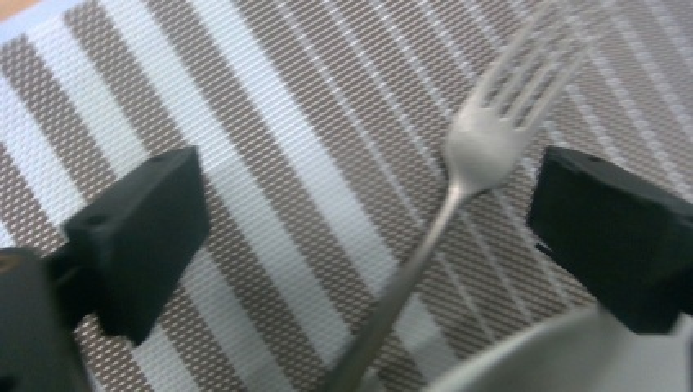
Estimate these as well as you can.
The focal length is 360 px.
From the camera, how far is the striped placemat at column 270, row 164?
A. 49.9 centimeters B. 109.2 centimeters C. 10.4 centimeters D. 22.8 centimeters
C
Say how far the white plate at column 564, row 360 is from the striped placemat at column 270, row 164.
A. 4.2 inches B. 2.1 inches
A
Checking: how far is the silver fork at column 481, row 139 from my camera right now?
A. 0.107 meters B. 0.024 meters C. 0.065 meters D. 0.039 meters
A
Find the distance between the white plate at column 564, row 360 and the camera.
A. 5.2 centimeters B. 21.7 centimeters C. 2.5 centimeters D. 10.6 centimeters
D
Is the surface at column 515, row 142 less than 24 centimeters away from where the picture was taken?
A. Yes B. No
A
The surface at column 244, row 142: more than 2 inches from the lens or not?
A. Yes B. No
A
